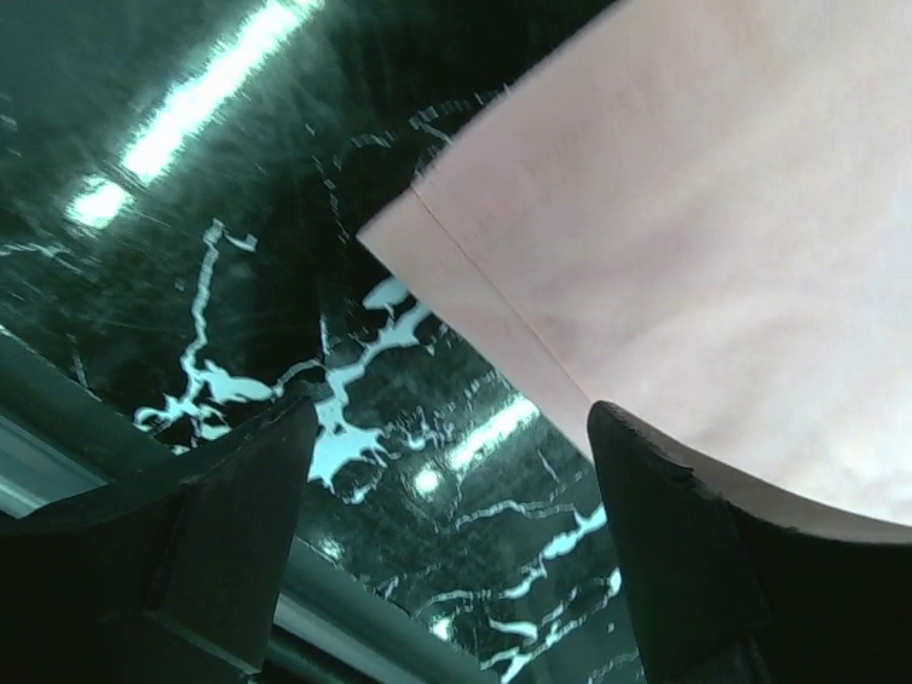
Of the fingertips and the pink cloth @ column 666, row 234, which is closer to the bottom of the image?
the fingertips

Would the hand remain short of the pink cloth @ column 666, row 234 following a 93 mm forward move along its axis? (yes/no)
no

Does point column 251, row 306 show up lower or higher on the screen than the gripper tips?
higher

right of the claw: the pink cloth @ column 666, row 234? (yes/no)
yes

